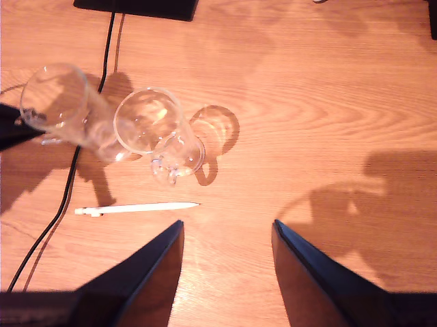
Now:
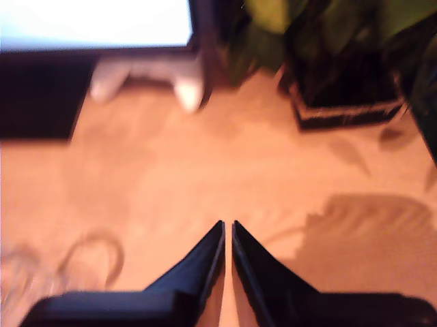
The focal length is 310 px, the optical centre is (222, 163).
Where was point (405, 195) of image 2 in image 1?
out of view
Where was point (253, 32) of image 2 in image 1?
out of view
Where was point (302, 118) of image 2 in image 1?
out of view
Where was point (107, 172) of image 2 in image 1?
[227, 51]
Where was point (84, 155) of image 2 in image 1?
[206, 32]
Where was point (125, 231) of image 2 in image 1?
[240, 108]
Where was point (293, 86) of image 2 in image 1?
out of view
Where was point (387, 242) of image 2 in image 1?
out of view
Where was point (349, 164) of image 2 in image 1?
out of view
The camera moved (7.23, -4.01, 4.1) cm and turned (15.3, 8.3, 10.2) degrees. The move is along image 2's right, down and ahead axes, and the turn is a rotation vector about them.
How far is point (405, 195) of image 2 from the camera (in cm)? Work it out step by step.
Match in image 1: out of view, so can't triangulate
Depth by eye ≈ 35.2 cm
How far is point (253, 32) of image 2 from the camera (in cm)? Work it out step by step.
Match in image 1: out of view, so can't triangulate
Depth by eye ≈ 31.4 cm
